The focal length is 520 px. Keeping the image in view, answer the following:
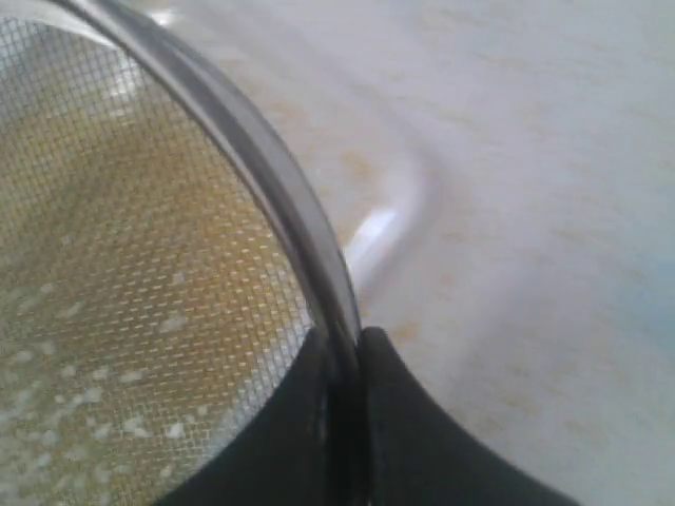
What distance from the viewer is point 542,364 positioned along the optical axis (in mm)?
219

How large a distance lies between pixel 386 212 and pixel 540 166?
0.211 ft

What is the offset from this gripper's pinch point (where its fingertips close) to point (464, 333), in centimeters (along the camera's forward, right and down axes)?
(10.0, 5.3, 0.9)

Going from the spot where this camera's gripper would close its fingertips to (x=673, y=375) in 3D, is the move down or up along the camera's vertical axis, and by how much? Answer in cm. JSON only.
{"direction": "down", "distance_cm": 2.6}

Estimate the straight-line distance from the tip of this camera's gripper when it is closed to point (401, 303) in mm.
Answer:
103

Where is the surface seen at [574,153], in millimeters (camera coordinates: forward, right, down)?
(209, 95, -32)

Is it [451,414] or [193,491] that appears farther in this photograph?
[451,414]

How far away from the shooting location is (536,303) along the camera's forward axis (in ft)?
0.711

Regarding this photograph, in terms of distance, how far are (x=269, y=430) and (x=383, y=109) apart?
15.8cm

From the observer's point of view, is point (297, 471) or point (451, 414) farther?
point (451, 414)

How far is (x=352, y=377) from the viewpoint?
0.315ft

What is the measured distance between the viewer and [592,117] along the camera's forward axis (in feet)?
0.679

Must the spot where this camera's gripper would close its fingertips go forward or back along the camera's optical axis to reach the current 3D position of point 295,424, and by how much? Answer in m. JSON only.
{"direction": "back", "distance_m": 0.041}

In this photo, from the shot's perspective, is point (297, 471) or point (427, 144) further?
point (427, 144)

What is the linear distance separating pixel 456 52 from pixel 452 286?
3.73 inches

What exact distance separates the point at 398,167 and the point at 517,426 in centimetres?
12.1

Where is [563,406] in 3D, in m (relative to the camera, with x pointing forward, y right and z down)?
(0.221, 0.096, 0.073)

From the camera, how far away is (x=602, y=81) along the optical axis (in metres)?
0.205

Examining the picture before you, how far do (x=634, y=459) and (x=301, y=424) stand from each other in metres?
0.206

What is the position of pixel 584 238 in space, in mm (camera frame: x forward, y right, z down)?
(213, 101, 3)

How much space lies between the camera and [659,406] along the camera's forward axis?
0.219 m

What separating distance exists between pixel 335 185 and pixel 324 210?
12 millimetres

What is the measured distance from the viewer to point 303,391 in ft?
0.291

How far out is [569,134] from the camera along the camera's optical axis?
0.208 meters

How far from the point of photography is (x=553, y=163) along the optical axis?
210mm
